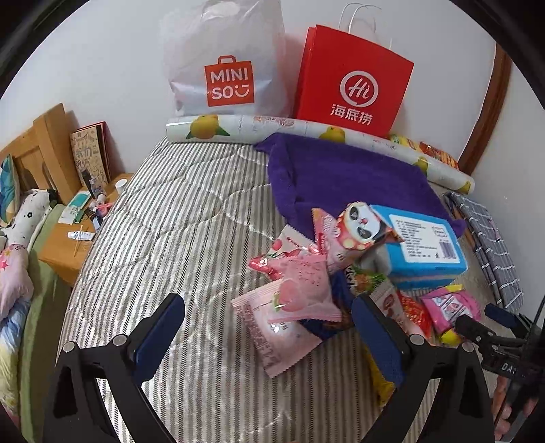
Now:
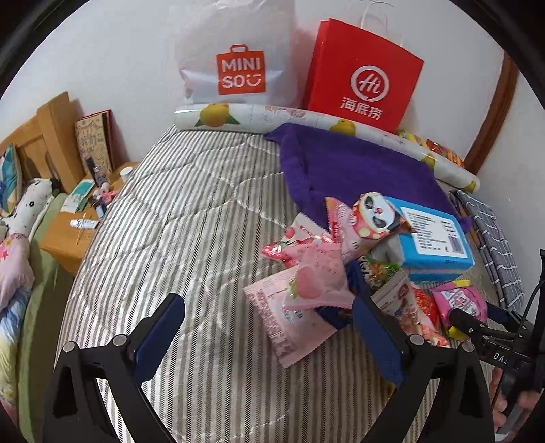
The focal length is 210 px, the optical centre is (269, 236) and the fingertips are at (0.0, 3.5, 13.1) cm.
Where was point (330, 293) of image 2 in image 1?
[313, 305]
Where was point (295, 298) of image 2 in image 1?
[278, 311]
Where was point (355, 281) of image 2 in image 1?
[340, 292]
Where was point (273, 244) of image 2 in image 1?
[259, 257]
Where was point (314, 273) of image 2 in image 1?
[297, 286]
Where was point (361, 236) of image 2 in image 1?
[345, 248]
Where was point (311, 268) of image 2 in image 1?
[294, 281]
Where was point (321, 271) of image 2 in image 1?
[304, 284]
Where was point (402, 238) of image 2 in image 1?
[389, 246]
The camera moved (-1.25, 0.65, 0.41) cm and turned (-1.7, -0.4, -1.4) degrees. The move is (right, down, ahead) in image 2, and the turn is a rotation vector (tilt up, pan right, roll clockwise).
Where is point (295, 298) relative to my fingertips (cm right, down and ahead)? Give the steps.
In image 1: (278, 311)
Lens distortion: small
With the camera's turn undone = (278, 311) rotated by (1.7, 0.4, 1.4) degrees = (278, 304)
Parallax in x = 278 − 295 = -17 px
Pixels from centre = 278 − 269 = 9 px
Depth = (focal length × move right − pixels from centre × move ahead) ÷ parallax = (210 × (-1.25) − 9 × 0.41) ÷ (-17) = (-262.5 − 3.69) ÷ (-17) = -266.19 ÷ (-17) = 15.7 cm
Right of the camera ≈ 2.0 cm
Down from the camera ≈ 4.8 cm
From the fingertips = (right, down, depth) − fingertips = (2.0, 4.8, 15.7) − (0.0, 3.5, 13.1) = (2.0, 1.3, 2.6) cm
Between the fingers? no
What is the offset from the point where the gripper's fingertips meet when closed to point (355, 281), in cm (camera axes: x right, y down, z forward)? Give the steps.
In image 1: (340, 292)
Lens distortion: too large to triangulate
Depth by eye ≈ 17.1 cm
Right of the camera ≈ 7.6 cm
Down from the camera ≈ 4.0 cm
From the fingertips = (right, down, depth) − fingertips = (7.6, 4.0, 17.1) − (0.0, 3.5, 13.1) = (7.6, 0.5, 4.0) cm
Between the fingers? no
